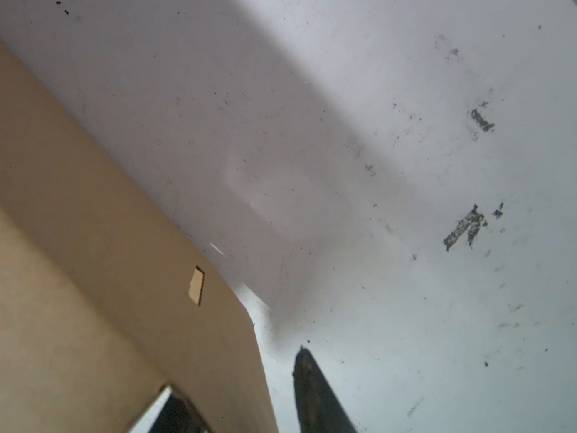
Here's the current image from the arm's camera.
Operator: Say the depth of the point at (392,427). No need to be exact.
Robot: I'd estimate 0.28 meters.
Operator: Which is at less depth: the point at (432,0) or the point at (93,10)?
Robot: The point at (93,10), I think.
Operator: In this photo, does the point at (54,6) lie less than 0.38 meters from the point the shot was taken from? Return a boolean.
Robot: true
